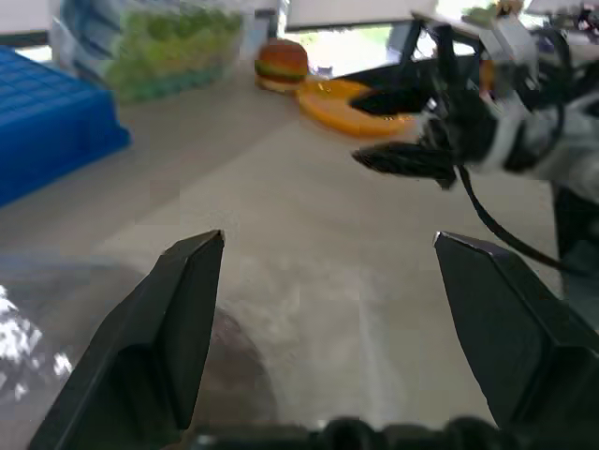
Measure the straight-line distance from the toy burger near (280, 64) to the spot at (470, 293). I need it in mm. 598 millimetres
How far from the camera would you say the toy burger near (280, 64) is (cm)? 60.7 centimetres
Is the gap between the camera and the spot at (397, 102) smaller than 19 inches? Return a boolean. true
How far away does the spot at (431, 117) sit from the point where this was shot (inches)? 12.2 inches
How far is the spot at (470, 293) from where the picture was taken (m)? 0.085 metres
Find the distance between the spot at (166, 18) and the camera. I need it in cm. 45.5 centimetres
